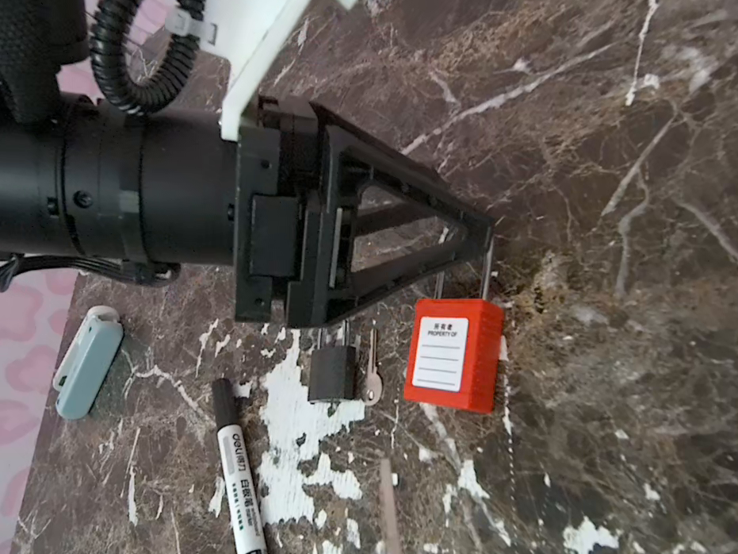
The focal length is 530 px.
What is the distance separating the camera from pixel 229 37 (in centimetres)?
19.6

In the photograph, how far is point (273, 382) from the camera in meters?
0.35

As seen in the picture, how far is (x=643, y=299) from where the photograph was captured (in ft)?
0.66

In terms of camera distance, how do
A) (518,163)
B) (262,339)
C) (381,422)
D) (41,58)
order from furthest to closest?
1. (262,339)
2. (381,422)
3. (518,163)
4. (41,58)

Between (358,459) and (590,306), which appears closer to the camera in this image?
(590,306)

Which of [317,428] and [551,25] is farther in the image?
[317,428]

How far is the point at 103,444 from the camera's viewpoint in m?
0.52

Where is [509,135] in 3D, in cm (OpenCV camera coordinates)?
(7.2, -6.6, 26.7)

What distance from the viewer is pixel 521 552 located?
209 millimetres

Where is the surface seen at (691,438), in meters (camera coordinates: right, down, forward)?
(0.112, 0.052, 0.176)

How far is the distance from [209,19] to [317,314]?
0.343ft

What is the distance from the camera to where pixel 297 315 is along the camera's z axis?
7.80 inches

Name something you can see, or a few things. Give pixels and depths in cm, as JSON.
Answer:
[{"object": "thin key", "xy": [388, 515], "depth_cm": 24.4}, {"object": "small black padlock", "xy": [332, 372], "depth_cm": 29.9}]

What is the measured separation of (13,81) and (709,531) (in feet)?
0.85

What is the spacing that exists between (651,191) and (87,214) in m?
0.21

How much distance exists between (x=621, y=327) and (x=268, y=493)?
0.760ft

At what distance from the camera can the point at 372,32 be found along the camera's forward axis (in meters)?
0.38

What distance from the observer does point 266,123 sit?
0.643ft
